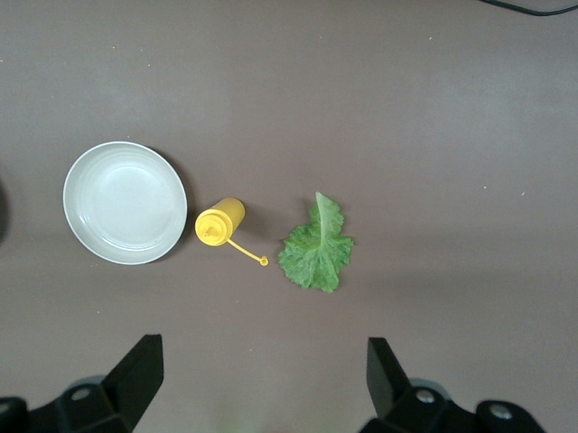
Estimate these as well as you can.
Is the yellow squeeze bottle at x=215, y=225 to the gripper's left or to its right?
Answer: left
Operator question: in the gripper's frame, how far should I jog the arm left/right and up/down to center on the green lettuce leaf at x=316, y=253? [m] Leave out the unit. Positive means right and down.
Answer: 0.056, 0.045
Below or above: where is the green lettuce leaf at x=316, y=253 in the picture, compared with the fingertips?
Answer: above
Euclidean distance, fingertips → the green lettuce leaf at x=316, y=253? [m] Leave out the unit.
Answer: 0.411
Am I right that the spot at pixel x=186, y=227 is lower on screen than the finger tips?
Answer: no
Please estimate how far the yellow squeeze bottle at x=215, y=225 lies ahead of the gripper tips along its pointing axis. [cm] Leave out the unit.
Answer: 26.7
